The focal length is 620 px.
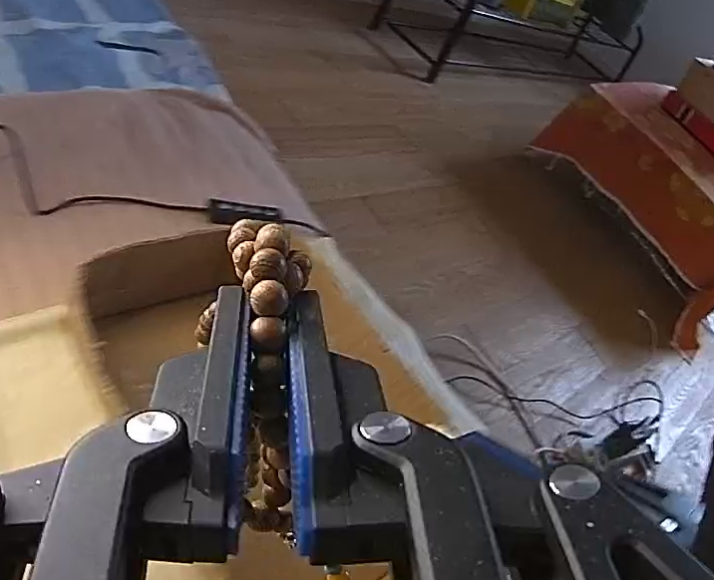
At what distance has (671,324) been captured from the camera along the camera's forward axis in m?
1.437

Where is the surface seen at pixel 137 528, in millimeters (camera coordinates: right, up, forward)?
(-24, -29, 66)

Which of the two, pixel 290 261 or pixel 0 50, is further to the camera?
pixel 0 50

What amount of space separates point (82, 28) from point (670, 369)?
135.4 cm

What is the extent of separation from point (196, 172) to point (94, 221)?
12.4 cm

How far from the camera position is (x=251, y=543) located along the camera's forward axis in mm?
332

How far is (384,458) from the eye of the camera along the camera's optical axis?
0.080 metres

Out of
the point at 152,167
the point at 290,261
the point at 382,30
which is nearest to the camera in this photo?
the point at 290,261

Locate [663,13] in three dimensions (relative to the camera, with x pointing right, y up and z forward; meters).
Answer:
(1.667, 1.322, 2.705)

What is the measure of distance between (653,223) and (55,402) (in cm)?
150.3

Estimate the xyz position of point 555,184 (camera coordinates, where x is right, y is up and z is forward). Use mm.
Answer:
(575, 277, 1686)

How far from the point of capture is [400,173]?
1.356 m

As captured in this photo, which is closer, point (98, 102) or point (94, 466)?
point (94, 466)

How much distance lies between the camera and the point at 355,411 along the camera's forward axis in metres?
0.092

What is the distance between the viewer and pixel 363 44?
179.8 centimetres

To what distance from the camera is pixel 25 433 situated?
12.26 inches

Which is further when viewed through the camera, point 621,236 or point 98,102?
point 621,236

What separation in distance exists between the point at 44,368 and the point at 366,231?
861mm

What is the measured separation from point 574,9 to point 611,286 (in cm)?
126.0

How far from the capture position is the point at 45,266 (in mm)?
394

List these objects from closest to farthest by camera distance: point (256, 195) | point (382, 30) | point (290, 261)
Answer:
1. point (290, 261)
2. point (256, 195)
3. point (382, 30)

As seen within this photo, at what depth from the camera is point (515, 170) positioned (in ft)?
5.353

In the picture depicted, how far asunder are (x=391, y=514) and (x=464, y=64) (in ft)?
6.822
